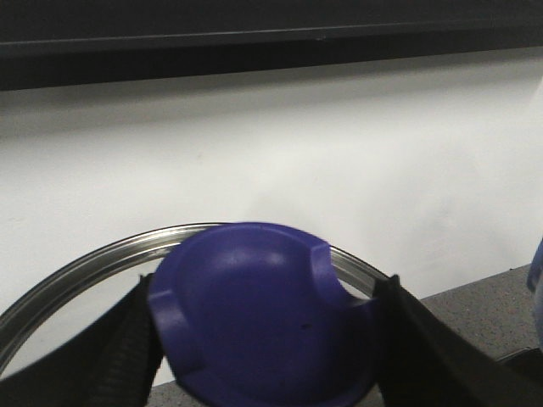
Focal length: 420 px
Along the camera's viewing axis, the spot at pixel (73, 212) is 29.7 cm out.
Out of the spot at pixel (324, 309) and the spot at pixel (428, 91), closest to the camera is the spot at pixel (324, 309).
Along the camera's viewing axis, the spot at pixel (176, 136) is 30.5 cm out.
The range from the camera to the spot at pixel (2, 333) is 14.1 cm.
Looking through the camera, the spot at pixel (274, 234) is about 12.7 cm away.
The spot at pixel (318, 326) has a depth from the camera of 11.0 cm.
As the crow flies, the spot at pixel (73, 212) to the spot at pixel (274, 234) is 22.1 cm.
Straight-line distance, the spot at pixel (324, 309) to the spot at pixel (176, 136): 22.2 cm.
